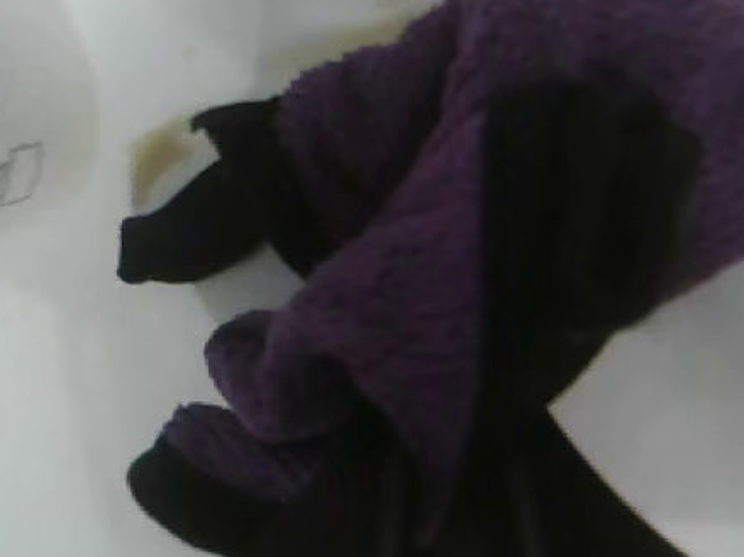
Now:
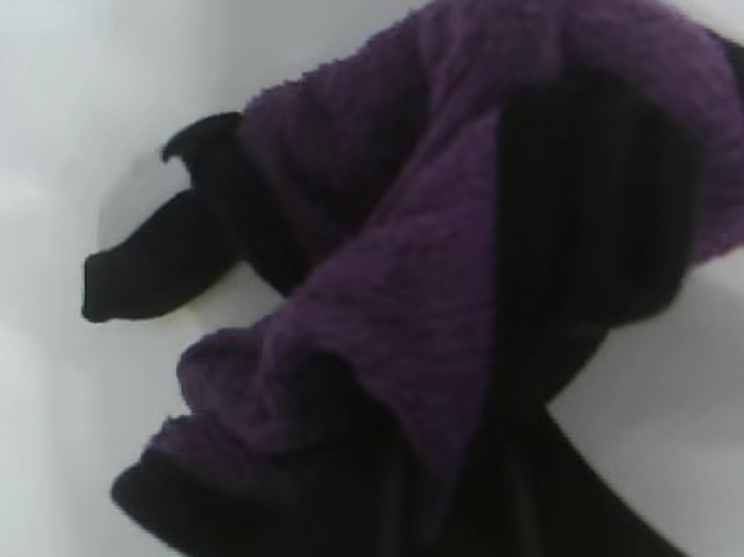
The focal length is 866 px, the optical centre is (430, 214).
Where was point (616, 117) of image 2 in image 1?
moved
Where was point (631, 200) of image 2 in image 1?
moved
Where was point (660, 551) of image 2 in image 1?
on the gripper
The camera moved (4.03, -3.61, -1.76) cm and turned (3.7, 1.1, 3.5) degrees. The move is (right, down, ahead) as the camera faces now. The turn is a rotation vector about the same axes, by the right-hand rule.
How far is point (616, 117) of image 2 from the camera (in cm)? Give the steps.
In image 1: it moved, so can't triangulate
Depth by eye ≈ 10.8 cm
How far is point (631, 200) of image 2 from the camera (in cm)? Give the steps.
In image 1: it moved, so can't triangulate
Depth by eye ≈ 10.8 cm
